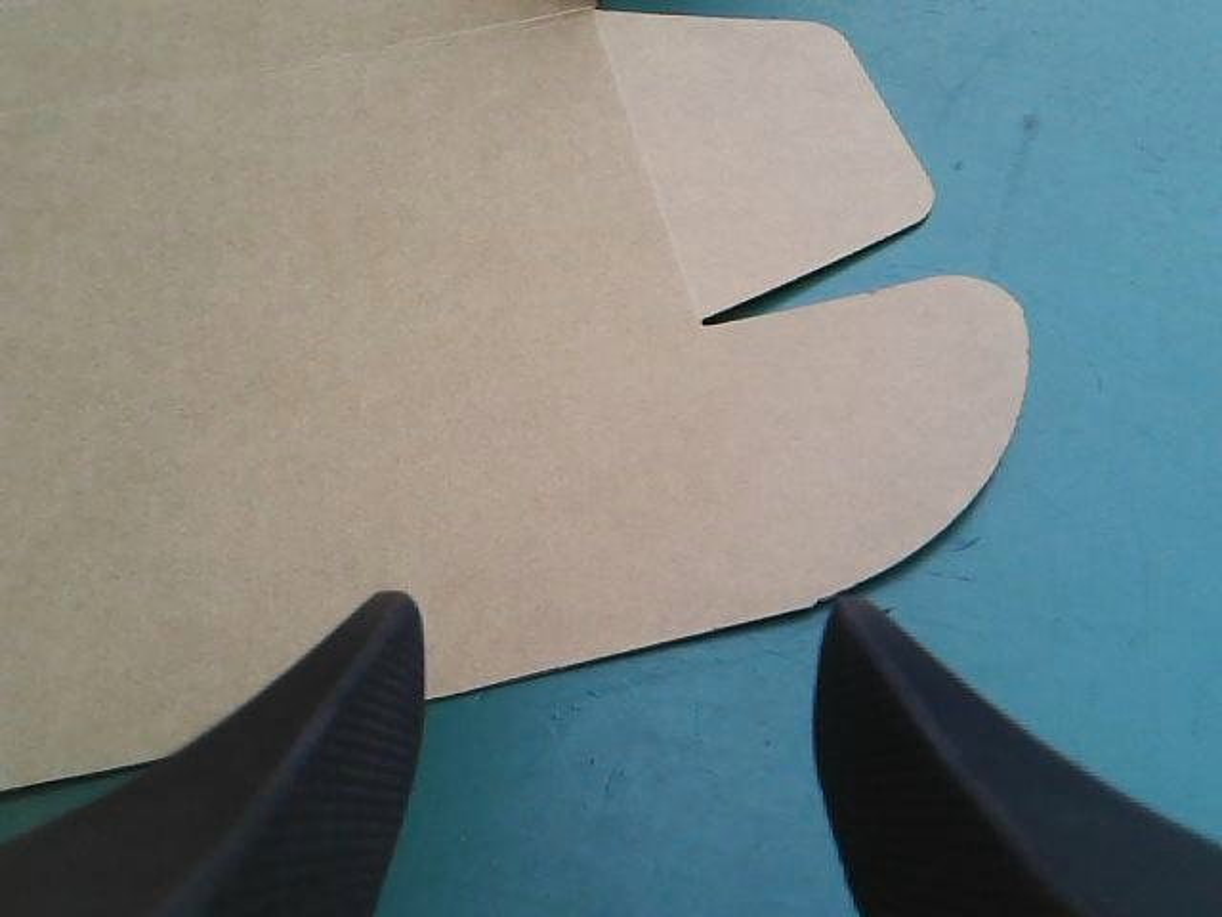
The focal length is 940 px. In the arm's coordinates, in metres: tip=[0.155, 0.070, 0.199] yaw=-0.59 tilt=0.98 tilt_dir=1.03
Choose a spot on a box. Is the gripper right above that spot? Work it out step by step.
Box: pixel (382, 344)
Going straight down, the gripper lands at: (644, 853)
Error right in the image ~ -0.085 m
Error up in the image ~ 0.152 m
Image right, in the arm's axes = (cos(yaw), sin(yaw)) = (cos(-0.59), sin(-0.59)) = (0.831, -0.556)
Image up, in the arm's axes = (-sin(yaw), cos(yaw)) = (0.556, 0.831)
Move = error right * image right + error up * image up = -0.085 * (0.831, -0.556) + 0.152 * (0.556, 0.831) = (0.014, 0.174) m
Goal = tip + move = (0.155, 0.070) + (0.014, 0.174) = (0.169, 0.244) m
Length of the move = sqrt(0.014**2 + 0.174**2) = 0.175 m
Lined up (within 0.02 m)? 0.175 >= 0.02, so no
